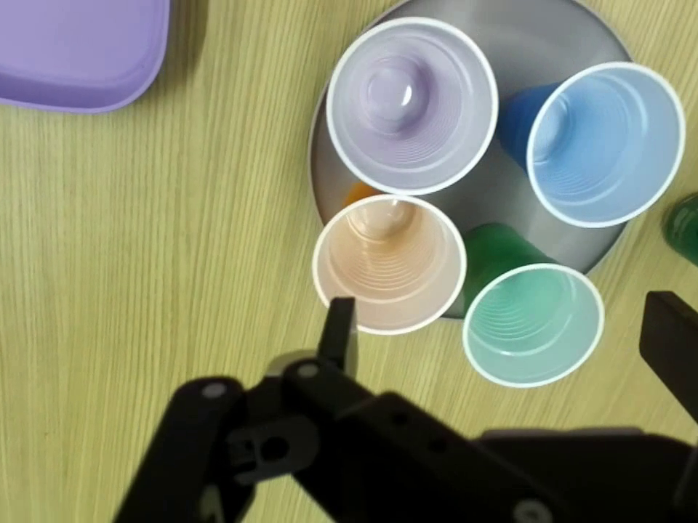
Any idea how far the spot at column 398, row 185 is from the green cup at column 533, row 327, in metres? No need to be exact. Answer: Approx. 0.16 m.
Give the 3D distance separating the blue cup at column 607, row 145 and the orange cup at column 388, row 266. In metres, please. No need to be exact. Answer: Approx. 0.17 m.
What's the camera depth reading for the green cup at column 533, row 327, in metres? No need to be exact. Answer: Approx. 0.38 m.
How do the magenta cup at column 411, row 106 and the spot at column 297, row 305 compare, which is closer to the camera? Answer: The magenta cup at column 411, row 106.
What's the camera's distance to the blue cup at column 607, row 145, in metres? No need to be exact. Answer: Approx. 0.35 m.
closest to cam between the orange cup at column 388, row 266 and the spot at column 97, row 470? Answer: The orange cup at column 388, row 266.
